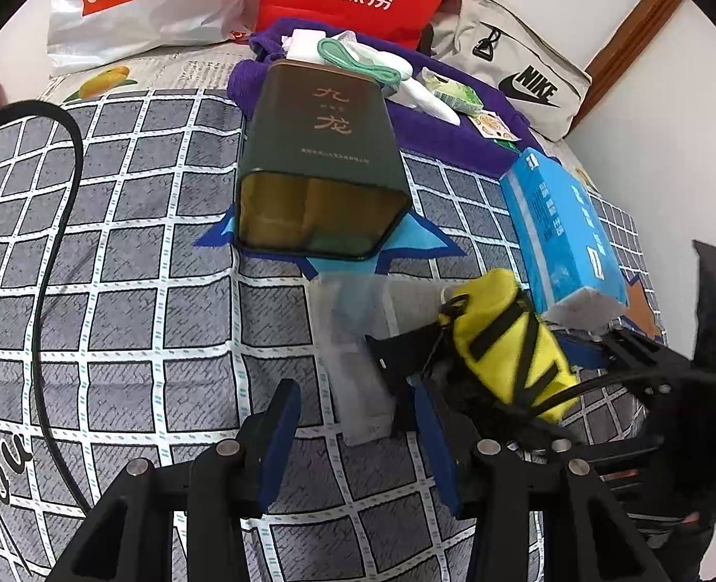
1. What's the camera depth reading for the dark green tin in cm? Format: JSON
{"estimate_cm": 13}
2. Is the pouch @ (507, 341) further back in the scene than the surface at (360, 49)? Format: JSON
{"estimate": false}
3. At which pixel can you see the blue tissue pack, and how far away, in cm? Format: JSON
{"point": [563, 227], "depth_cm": 20}
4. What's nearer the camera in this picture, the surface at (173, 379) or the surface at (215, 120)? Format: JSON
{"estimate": "surface at (173, 379)"}
